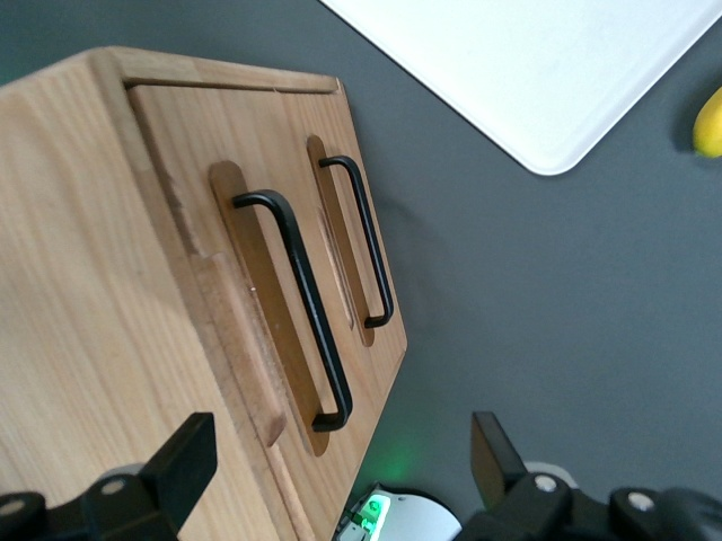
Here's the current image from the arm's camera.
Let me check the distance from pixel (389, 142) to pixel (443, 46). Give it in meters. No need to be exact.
0.11 meters

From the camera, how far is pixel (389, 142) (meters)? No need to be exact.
0.50 meters

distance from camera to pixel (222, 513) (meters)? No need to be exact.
0.27 meters

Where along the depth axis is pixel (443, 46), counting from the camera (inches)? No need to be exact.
17 inches

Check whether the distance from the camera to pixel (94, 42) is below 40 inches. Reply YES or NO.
YES

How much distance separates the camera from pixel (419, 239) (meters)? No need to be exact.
0.53 meters

